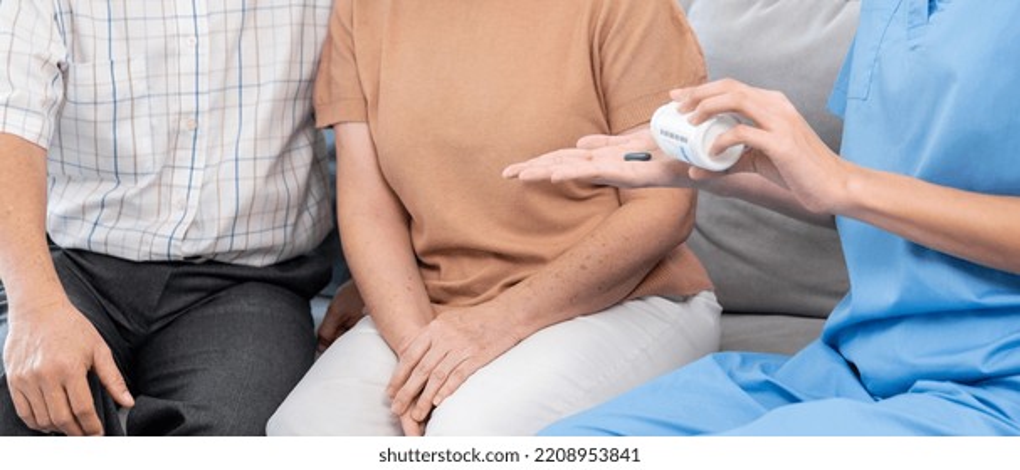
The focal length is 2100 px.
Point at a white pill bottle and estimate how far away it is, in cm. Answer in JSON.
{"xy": [694, 138], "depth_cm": 166.9}
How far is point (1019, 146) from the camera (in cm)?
166.6
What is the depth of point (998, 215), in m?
1.654
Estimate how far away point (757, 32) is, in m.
2.179
